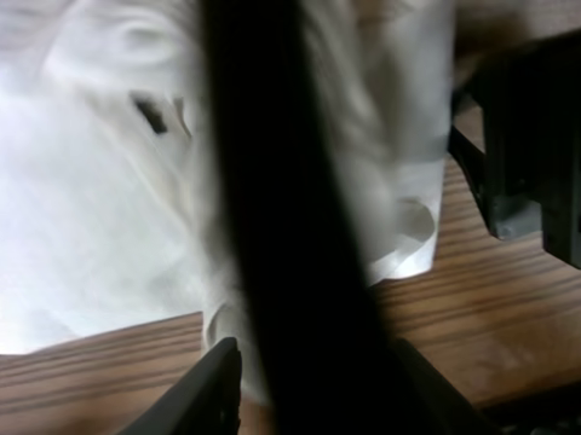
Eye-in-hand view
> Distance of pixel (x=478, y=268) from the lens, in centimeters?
24.6 cm.
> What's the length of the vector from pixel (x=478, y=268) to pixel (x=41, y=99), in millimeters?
249 mm.
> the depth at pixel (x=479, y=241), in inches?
9.3 in.
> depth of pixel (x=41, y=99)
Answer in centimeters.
16.1 cm.
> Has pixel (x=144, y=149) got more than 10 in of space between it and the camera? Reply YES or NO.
NO.
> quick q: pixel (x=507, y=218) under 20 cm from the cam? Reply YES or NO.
YES.
